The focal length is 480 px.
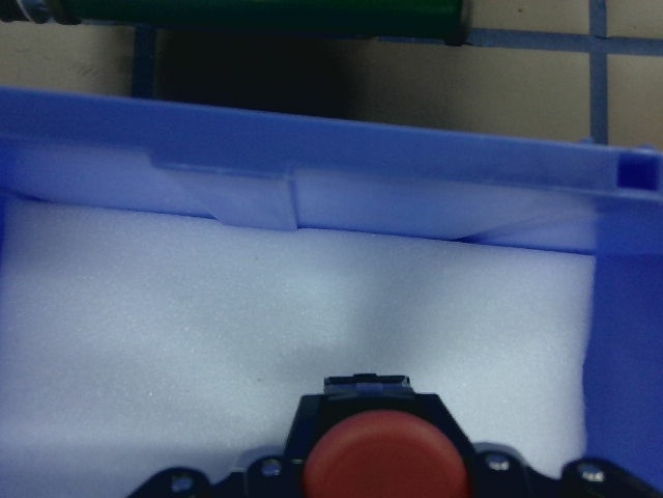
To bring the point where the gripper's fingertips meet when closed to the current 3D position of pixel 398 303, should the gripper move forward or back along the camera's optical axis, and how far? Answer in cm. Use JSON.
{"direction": "forward", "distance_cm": 6.2}

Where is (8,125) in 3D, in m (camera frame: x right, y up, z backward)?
(-0.069, 0.027, -0.102)

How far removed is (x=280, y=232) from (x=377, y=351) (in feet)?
0.230

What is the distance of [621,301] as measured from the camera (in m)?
0.214

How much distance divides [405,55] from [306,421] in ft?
0.641

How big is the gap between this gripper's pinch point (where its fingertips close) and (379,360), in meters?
0.062

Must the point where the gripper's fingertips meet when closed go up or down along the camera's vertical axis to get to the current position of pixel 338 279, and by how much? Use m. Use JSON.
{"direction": "up", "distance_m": 0.044}

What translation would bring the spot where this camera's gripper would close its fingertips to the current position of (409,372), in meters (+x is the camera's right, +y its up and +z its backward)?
(0.023, 0.001, -0.061)

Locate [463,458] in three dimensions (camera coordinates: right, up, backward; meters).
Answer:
(0.030, -0.048, -0.111)

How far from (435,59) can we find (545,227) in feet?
0.410

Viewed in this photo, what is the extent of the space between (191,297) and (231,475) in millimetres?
122

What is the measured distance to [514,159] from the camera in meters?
0.108

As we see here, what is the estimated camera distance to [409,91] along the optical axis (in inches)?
9.83

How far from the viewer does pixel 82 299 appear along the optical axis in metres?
0.212

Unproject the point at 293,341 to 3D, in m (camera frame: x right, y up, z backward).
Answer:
(-0.018, -0.042, -0.218)

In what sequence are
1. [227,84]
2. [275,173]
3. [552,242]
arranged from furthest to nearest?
1. [227,84]
2. [552,242]
3. [275,173]

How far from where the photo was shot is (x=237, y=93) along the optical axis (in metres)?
0.243

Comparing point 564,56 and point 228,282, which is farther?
point 564,56

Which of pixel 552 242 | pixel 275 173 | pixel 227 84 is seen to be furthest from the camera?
pixel 227 84

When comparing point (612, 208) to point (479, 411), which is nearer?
point (612, 208)

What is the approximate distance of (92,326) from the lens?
213mm

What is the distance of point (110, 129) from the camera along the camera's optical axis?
104 millimetres

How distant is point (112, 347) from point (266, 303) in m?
0.070

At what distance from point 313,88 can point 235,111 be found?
0.494ft

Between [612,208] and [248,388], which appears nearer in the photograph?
[612,208]

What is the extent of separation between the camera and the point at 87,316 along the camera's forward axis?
0.697 ft

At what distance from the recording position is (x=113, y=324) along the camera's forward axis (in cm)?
21.3
